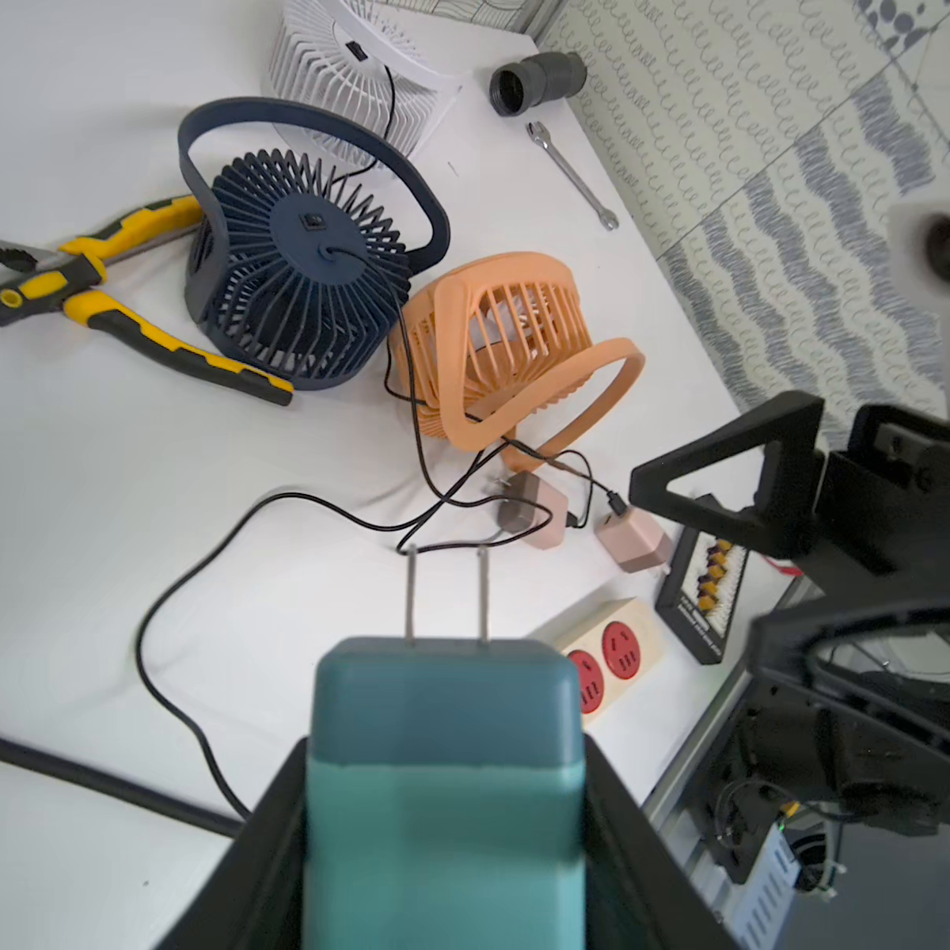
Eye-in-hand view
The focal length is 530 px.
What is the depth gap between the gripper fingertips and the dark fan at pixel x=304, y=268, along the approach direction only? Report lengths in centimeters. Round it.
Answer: about 26 cm
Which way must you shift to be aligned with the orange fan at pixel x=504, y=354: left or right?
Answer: right
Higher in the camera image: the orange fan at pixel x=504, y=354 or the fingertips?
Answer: the orange fan at pixel x=504, y=354
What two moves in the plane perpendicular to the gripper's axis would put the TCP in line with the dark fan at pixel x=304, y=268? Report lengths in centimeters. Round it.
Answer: 8 cm left, then 4 cm up
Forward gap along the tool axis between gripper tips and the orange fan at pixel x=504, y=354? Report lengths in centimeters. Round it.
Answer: about 27 cm
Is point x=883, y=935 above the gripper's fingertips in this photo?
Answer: no
